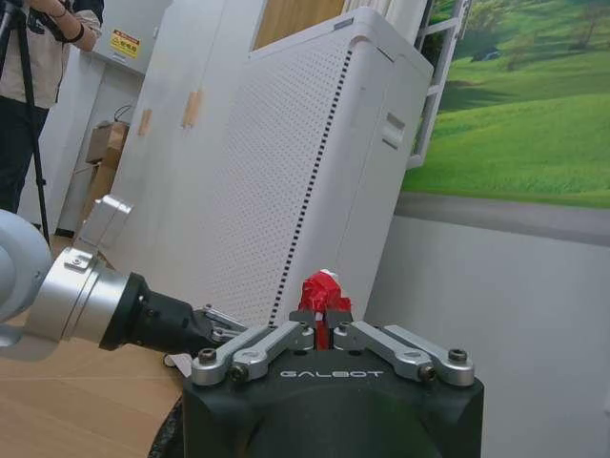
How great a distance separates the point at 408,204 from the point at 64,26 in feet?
4.67

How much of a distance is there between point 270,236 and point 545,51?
36.22 inches

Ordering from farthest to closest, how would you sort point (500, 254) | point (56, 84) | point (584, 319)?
point (56, 84) > point (500, 254) > point (584, 319)

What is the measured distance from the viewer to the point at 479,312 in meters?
1.01

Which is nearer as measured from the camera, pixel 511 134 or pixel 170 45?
pixel 511 134

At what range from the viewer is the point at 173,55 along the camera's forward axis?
6.922ft

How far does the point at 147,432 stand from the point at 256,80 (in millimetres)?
989

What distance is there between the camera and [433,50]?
1.33 metres

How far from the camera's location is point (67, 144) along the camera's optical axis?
9.234 ft

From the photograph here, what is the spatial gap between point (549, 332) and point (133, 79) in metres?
3.23

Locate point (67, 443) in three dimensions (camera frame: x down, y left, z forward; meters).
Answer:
(0.424, 0.466, 0.745)

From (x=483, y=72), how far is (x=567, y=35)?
221mm

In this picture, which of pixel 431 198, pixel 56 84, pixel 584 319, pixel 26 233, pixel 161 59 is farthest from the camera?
pixel 161 59

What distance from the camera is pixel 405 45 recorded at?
35.66 inches

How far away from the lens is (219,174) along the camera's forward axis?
117.8cm

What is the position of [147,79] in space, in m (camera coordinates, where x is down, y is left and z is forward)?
(-1.031, 1.027, 2.506)

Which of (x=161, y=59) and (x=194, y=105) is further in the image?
(x=161, y=59)

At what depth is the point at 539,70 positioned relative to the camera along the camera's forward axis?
1023 mm

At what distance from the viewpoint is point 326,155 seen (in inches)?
32.47

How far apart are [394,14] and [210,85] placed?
29.93 inches

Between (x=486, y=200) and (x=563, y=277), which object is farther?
(x=486, y=200)

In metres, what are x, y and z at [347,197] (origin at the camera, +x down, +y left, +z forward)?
(-0.079, -0.111, 0.866)

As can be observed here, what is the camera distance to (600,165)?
866mm
